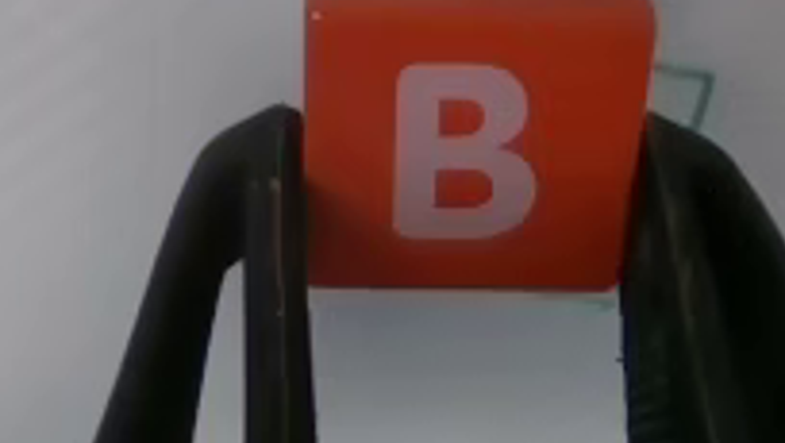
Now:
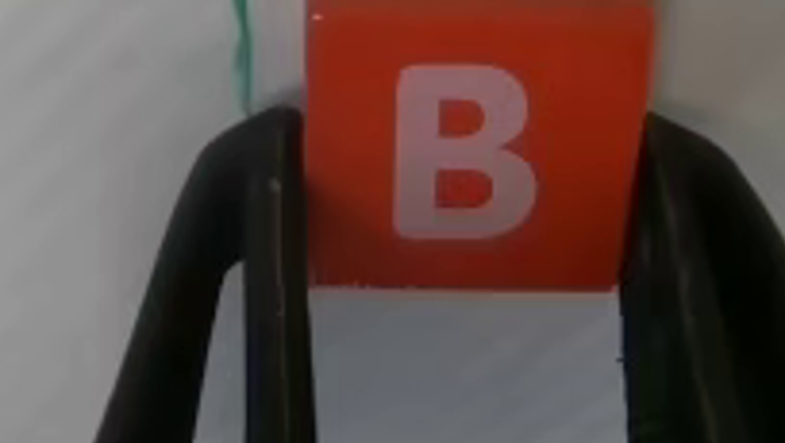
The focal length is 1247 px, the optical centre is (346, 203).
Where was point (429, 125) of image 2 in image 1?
moved
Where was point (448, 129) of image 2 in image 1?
moved
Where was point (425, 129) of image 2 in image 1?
moved
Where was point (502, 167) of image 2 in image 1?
moved
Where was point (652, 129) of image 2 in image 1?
on the gripper
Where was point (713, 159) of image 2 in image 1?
on the gripper
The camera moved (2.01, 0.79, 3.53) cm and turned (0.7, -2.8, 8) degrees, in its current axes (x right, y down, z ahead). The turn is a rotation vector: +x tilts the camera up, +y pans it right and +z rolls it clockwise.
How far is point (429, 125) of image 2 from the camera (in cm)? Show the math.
Match in image 1: it moved, so can't triangulate
Depth ~ 10.9 cm
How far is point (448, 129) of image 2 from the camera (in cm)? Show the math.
Match in image 1: it moved, so can't triangulate
Depth ~ 10.9 cm
